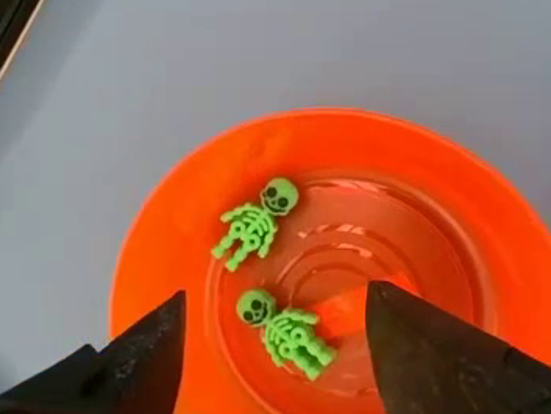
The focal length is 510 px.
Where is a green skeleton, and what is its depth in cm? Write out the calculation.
Location: (252, 219)
Edges: (214, 257), (296, 198)
Size in the image = sqrt((296 - 214)^2 + (257 - 198)^2) = 101 px
Physical size ≈ 3.3 cm
Depth = focal length * physical size / size in the image = 510 * 3.3 / 101 = 16.7 cm
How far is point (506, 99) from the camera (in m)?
0.147
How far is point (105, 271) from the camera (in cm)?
20.4
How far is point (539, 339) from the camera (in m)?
0.119
